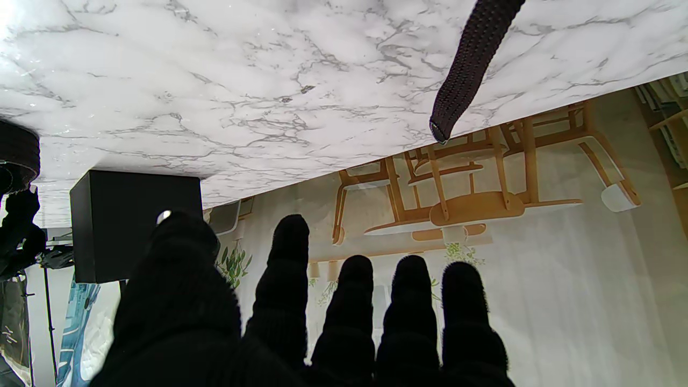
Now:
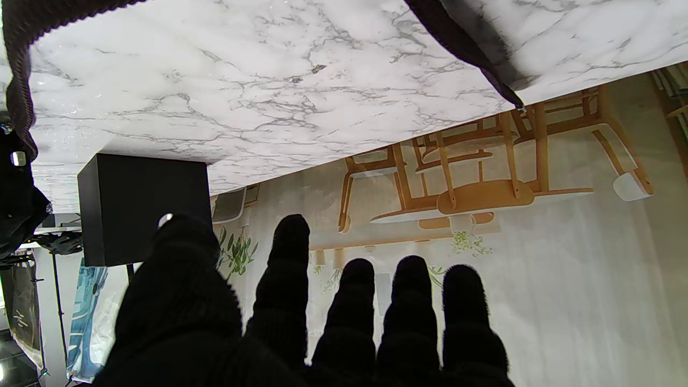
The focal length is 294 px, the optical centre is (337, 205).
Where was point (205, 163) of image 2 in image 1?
[198, 178]
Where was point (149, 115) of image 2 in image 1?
[141, 134]
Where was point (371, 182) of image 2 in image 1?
[364, 194]
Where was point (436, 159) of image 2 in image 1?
[428, 172]
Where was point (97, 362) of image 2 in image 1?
[87, 378]
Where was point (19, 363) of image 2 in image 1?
[7, 380]
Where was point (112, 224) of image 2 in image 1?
[103, 241]
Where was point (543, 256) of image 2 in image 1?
[535, 267]
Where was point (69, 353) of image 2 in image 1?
[59, 370]
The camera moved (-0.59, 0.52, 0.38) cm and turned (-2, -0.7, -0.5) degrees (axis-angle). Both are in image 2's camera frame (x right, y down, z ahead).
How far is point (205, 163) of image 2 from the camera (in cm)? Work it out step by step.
Same point in image 1: (198, 178)
Lens distortion: small
Corrected for the turn = (198, 178) rotated by (2, 0.7, 0.5) degrees = (202, 167)
Disparity in y = 167 - 163 = 4 px, too small to triangulate
Estimated depth ≈ 48.4 cm
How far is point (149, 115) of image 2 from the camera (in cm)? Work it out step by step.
Same point in image 1: (141, 134)
Lens distortion: small
Corrected for the turn = (141, 134) rotated by (2, 0.7, 0.5) degrees = (145, 122)
Disparity in y = 122 - 115 = 7 px, too small to triangulate
Estimated depth ≈ 28.6 cm
